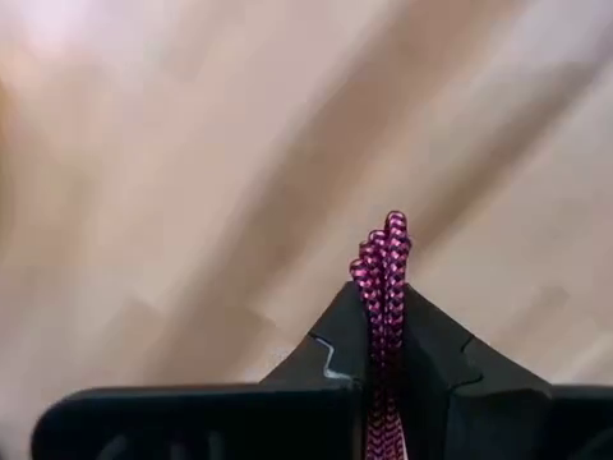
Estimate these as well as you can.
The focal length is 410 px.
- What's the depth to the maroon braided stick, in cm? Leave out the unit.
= 9.3
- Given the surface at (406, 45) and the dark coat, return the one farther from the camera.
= Not in view.
